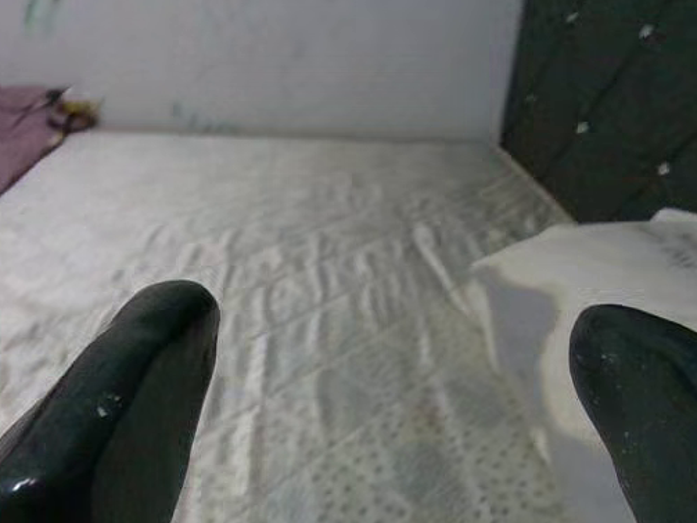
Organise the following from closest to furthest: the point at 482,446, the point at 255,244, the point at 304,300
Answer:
the point at 482,446 < the point at 304,300 < the point at 255,244

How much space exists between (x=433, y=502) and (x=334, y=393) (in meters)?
0.169

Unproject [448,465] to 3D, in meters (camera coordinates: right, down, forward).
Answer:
(0.099, 0.202, 0.549)

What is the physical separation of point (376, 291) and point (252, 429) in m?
0.318

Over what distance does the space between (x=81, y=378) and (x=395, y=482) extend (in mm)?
503

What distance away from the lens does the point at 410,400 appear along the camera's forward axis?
0.630 m

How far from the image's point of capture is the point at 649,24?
2.871 ft

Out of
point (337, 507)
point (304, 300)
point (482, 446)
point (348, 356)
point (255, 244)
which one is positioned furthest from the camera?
point (255, 244)

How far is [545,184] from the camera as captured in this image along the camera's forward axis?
3.944 feet

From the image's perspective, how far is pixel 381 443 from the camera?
0.568 m

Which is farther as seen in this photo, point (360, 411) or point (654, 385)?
point (360, 411)

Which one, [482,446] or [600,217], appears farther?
[600,217]

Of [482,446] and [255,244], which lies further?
[255,244]

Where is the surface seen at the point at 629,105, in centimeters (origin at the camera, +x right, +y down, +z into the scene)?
(45.5, -25.2, 91.6)

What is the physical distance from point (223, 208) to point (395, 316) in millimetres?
440

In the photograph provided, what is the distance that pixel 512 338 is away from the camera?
63.0cm

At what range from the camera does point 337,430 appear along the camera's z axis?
1.902 ft

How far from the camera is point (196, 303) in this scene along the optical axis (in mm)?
92

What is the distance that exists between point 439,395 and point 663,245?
12.11 inches

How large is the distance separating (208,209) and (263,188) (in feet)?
0.473

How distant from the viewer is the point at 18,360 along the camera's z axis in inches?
25.70

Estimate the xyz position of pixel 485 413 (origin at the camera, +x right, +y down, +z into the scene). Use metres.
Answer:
(0.153, 0.169, 0.621)

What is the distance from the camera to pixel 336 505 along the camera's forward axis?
498 mm
